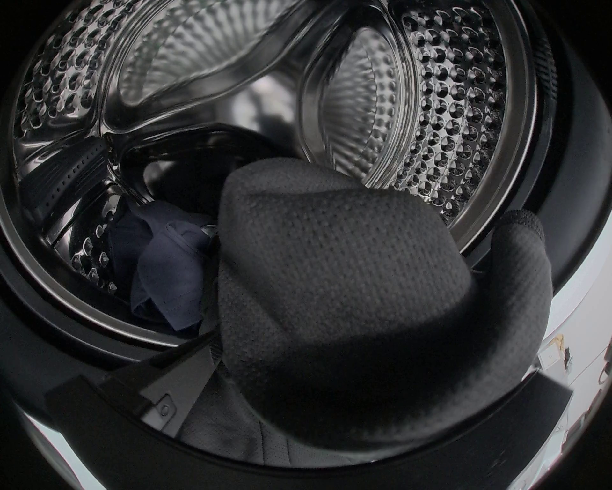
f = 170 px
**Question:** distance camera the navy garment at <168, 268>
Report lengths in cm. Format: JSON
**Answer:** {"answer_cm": 9}

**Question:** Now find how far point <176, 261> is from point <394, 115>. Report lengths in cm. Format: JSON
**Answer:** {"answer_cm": 37}

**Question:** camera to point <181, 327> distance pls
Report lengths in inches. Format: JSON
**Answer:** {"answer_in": 4}

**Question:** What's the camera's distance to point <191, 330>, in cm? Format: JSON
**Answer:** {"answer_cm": 10}

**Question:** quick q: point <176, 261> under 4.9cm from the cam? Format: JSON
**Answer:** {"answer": false}

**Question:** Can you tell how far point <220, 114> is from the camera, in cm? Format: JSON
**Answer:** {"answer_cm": 15}

